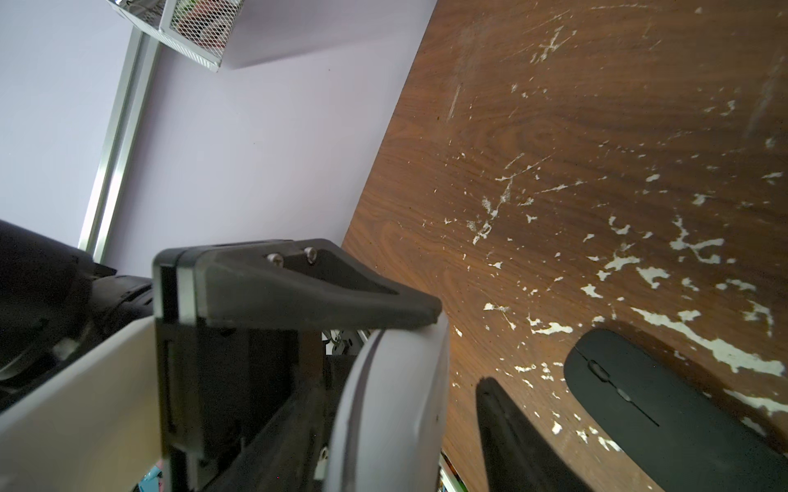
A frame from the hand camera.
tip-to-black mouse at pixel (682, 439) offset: 163 mm to the right; 79 mm down; 32 mm forward
